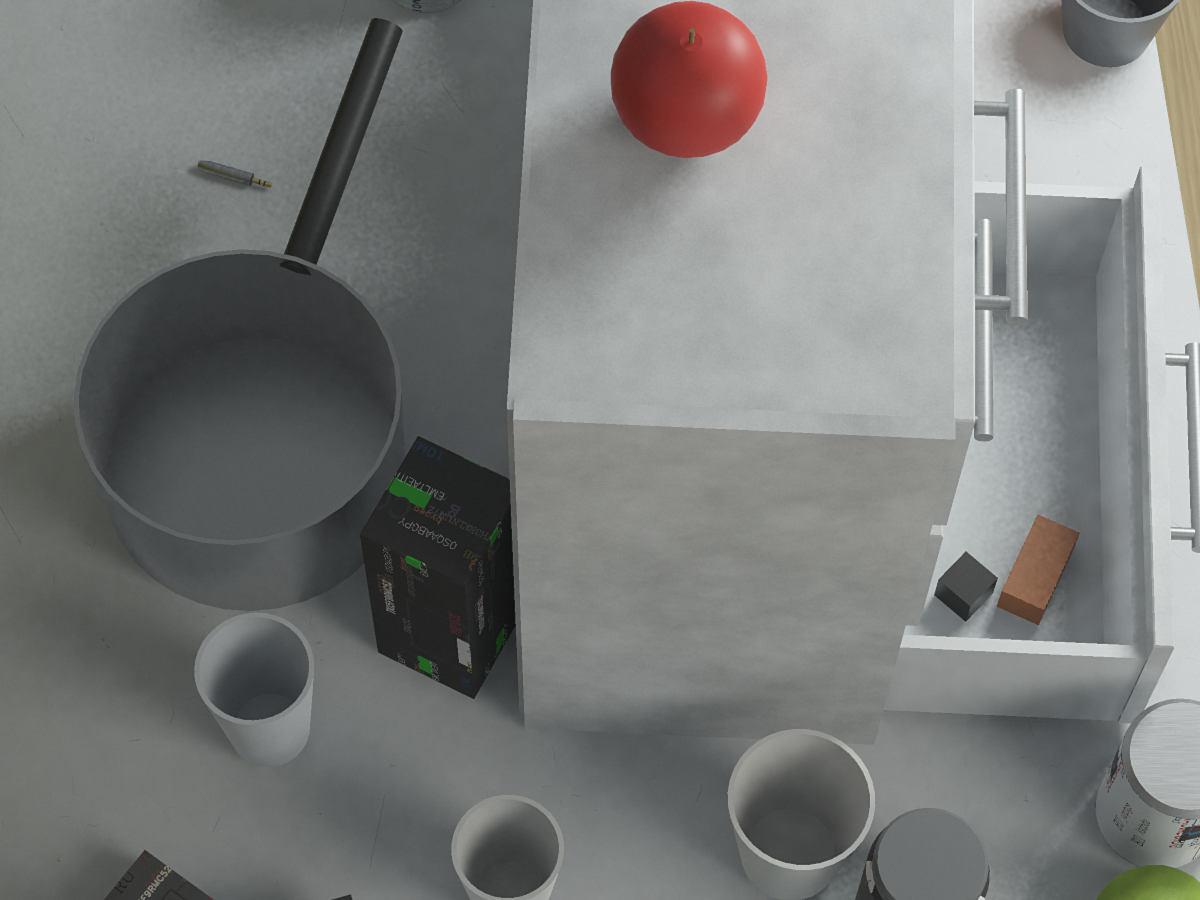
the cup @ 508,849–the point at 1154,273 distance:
0.5 m.
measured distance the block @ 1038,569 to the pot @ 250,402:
0.5 m.
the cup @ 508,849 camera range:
1.9 m.
